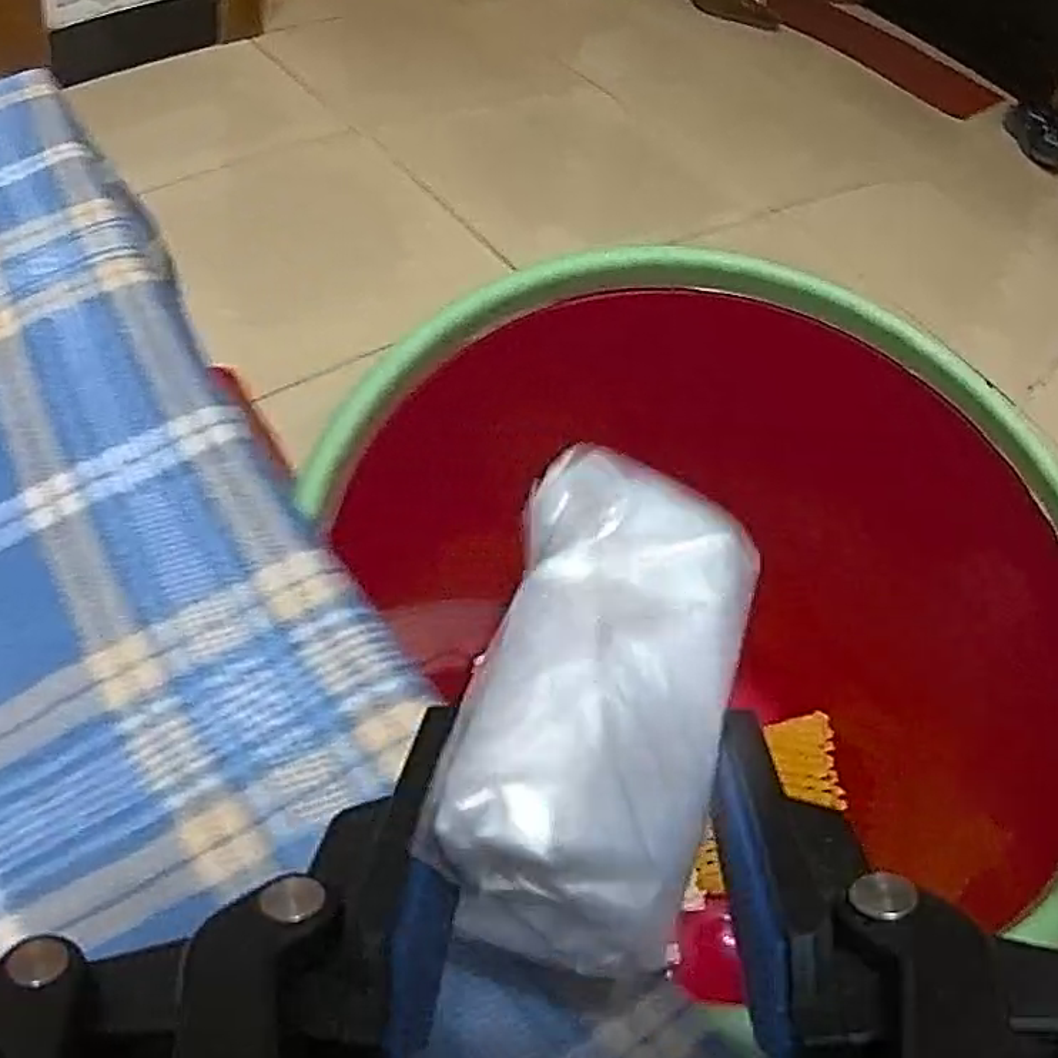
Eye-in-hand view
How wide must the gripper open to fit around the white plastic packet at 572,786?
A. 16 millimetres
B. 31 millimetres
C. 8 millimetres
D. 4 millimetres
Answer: B. 31 millimetres
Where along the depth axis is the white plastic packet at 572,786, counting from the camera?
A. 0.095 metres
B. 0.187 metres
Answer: A. 0.095 metres
